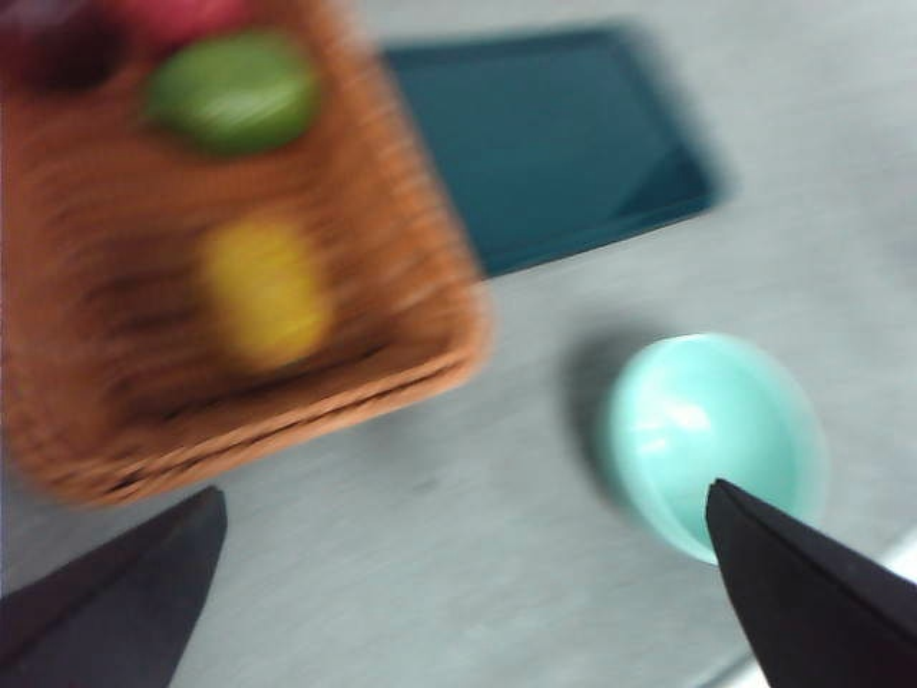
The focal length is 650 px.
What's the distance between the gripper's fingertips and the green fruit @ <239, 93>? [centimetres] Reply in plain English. The green fruit @ <239, 93> sits 25.6 centimetres from the gripper's fingertips.
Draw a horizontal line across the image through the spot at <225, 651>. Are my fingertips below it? No.
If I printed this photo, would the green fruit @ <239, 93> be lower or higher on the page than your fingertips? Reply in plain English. In the photo, the green fruit @ <239, 93> appears higher than the fingertips.
